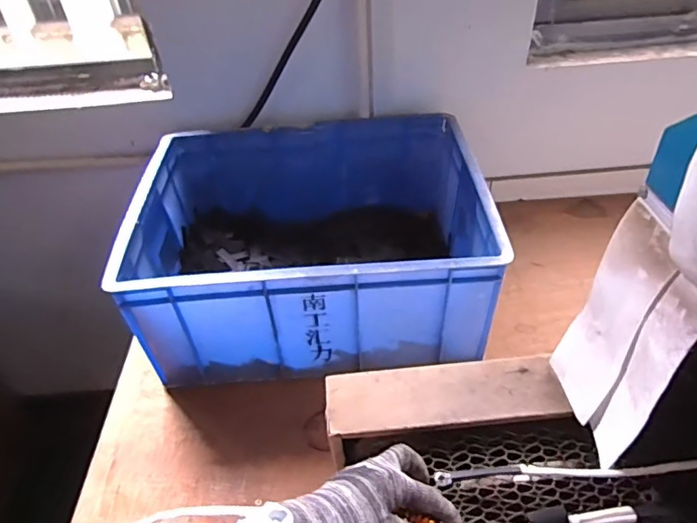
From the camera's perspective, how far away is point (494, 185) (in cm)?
106.9

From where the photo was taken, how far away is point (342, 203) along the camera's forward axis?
1.058 metres

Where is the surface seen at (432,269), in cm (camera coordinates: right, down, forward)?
(10.8, 1.1, 66.0)

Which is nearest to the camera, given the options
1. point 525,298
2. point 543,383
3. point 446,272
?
point 543,383

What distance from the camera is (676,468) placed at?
16.71 inches

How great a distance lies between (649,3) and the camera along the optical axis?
91.6cm

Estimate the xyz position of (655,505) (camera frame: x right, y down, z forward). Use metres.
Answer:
(0.264, 0.210, 0.445)

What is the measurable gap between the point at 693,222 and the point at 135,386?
76.8 cm

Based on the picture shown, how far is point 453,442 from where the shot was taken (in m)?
0.507

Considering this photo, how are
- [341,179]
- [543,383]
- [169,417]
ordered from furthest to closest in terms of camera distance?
[341,179], [169,417], [543,383]

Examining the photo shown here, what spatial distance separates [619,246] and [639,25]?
2.377 feet

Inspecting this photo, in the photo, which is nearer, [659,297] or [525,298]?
[659,297]

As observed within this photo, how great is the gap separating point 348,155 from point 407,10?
0.274m

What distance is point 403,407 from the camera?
1.681 ft

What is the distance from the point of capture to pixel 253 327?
729 millimetres

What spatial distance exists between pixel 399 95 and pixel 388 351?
0.454m

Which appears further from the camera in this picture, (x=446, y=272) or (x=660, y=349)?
(x=446, y=272)

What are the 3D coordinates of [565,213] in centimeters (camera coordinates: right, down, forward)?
(46.1, -10.2, 110.0)

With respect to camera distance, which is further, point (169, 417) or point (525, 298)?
point (525, 298)

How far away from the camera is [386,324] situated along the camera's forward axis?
743mm

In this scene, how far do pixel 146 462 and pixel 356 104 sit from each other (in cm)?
67.2

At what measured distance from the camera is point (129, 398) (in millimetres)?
791

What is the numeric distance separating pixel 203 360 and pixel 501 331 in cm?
48.0
